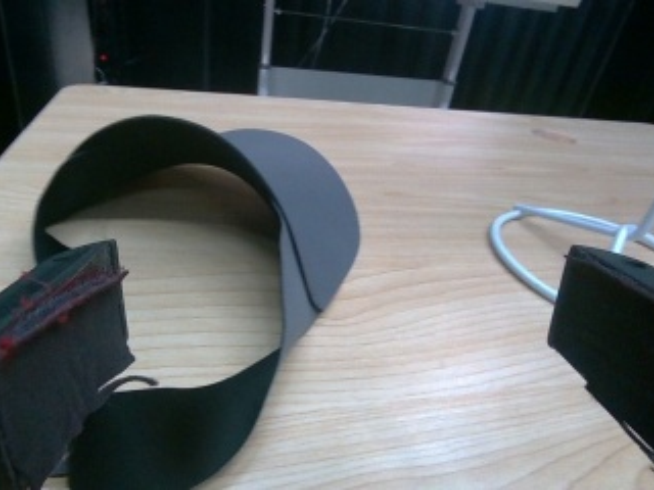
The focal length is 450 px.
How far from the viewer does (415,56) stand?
2090 mm

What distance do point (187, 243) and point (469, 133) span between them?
373mm

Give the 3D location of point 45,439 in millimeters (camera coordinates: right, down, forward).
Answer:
(-42, 29, 63)

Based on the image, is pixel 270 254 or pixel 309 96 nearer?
pixel 270 254

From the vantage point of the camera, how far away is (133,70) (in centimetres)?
180.2

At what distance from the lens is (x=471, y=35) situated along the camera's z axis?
7.215ft

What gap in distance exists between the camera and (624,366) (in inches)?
3.04

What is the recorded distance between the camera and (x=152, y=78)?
175.5 centimetres

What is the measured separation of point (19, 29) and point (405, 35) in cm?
153.2

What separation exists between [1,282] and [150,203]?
0.098 m

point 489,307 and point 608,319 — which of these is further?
point 489,307

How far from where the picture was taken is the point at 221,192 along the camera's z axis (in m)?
0.295

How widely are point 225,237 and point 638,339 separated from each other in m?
0.210

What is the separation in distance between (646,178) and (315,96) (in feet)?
4.756

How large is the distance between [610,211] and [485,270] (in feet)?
0.577

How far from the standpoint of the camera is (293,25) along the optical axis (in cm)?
185.4

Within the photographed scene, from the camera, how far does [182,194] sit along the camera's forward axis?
0.286m

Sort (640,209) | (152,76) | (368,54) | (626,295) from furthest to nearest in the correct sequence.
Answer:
(368,54) → (152,76) → (640,209) → (626,295)

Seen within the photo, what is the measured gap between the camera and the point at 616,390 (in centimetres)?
7.9

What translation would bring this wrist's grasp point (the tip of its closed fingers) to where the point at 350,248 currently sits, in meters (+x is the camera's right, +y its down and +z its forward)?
(0.011, -0.006, 0.144)

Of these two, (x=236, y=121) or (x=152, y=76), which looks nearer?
(x=236, y=121)

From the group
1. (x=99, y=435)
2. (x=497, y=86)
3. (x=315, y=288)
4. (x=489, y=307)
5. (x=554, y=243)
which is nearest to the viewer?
(x=99, y=435)

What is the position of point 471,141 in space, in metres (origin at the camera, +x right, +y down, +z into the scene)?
(0.152, -0.109, 0.481)

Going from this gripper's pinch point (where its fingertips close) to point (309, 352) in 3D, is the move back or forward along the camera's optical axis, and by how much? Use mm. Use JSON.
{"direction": "forward", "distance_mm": 76}

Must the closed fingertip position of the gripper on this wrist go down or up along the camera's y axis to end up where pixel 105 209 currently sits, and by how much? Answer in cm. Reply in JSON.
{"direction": "up", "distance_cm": 2.9}

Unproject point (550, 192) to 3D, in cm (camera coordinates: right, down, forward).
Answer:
(18.9, -4.4, 38.8)

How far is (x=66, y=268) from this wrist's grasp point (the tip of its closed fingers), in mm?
62
